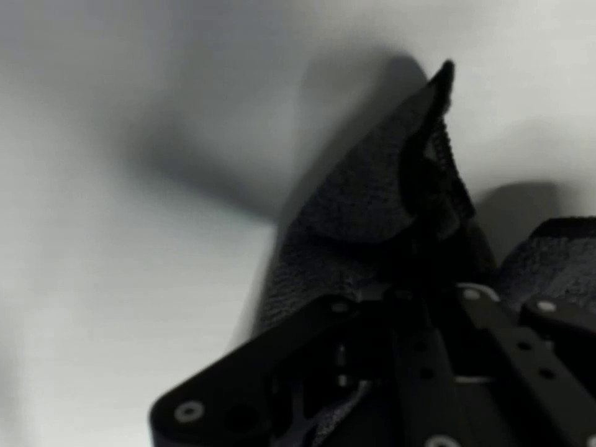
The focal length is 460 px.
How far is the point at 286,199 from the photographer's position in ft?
0.527

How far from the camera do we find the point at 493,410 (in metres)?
0.086

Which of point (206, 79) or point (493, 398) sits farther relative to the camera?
point (206, 79)

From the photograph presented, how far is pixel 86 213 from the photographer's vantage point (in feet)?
0.497

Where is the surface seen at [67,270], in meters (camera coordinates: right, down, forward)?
(-0.077, 0.016, 0.159)

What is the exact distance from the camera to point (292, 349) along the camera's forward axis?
103 mm

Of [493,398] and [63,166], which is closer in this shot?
[493,398]

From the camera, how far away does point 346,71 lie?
14.5cm

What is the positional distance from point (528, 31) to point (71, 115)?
0.482 feet

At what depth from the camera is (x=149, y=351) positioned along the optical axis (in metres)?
0.179

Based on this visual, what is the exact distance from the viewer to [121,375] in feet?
0.595

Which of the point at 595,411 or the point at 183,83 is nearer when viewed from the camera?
the point at 595,411

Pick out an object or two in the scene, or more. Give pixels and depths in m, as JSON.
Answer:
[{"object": "bunched towel", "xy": [354, 186], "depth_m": 0.155}]

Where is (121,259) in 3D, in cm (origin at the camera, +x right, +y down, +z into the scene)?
(-6.0, 1.2, 16.0)

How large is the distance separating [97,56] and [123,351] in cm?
10.6

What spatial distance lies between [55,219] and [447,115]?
0.135 meters

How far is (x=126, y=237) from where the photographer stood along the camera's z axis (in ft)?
0.516

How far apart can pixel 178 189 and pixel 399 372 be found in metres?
0.097
